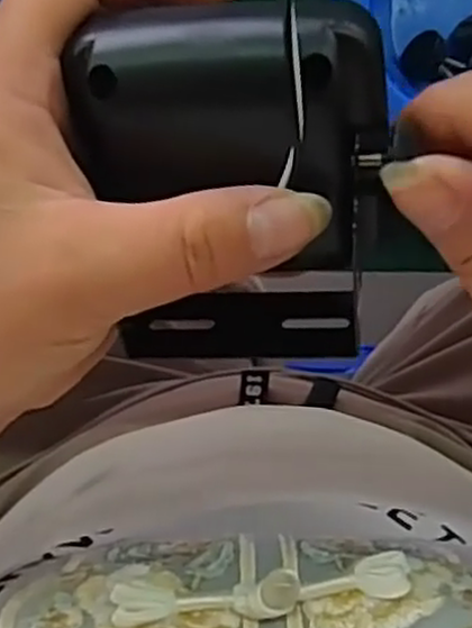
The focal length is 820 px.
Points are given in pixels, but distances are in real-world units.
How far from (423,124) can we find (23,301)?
9.3 centimetres

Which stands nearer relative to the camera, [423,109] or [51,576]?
[423,109]

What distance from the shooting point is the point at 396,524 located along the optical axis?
27.9 cm

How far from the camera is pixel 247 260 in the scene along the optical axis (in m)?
0.176

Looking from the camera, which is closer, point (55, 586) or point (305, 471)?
point (55, 586)

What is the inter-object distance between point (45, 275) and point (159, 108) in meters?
0.043

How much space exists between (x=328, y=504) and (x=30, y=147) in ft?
0.543

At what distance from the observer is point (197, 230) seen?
0.171 m

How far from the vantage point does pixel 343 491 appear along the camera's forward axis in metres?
0.295

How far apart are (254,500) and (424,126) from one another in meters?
0.157

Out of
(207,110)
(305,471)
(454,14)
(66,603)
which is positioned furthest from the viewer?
(305,471)

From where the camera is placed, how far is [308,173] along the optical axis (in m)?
0.178

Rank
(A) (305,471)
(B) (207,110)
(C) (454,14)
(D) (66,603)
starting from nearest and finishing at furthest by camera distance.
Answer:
(B) (207,110), (D) (66,603), (C) (454,14), (A) (305,471)

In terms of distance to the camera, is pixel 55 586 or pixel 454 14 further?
pixel 454 14

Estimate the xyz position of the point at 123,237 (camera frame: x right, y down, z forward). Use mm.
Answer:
(-23, -16, 170)

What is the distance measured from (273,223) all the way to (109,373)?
31.5cm

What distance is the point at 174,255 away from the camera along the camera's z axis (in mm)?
171

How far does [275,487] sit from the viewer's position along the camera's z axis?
0.975 feet

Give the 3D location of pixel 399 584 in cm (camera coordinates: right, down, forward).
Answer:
(4.2, 6.9, 21.0)

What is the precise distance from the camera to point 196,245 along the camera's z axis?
171 mm

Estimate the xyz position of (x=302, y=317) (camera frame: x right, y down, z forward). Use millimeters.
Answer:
(18, 1, 214)

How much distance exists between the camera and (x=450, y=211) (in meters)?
0.168
